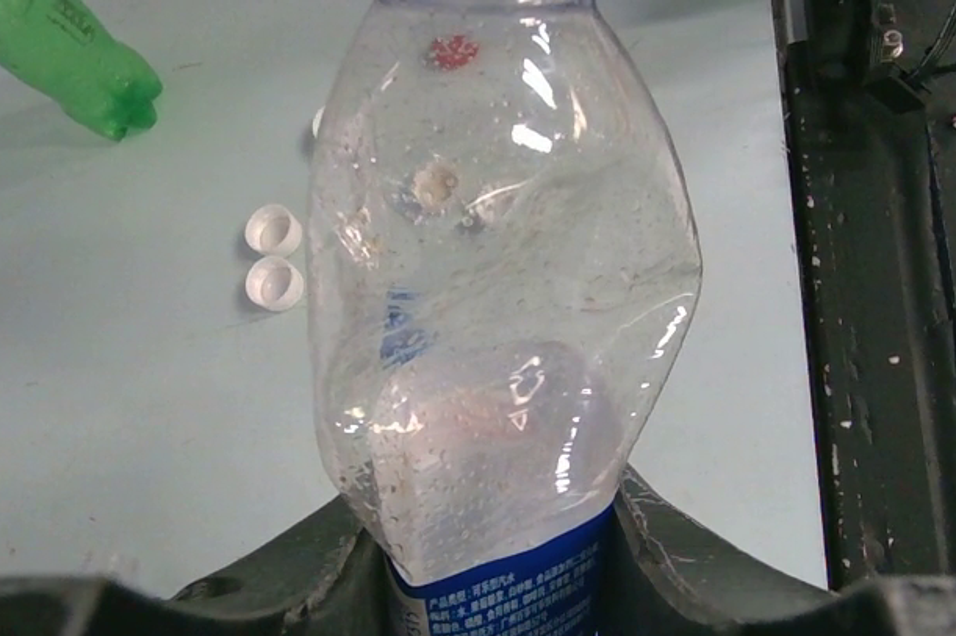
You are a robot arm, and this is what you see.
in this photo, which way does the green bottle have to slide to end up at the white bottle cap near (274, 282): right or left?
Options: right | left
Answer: right
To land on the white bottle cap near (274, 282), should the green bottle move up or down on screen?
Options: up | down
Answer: down
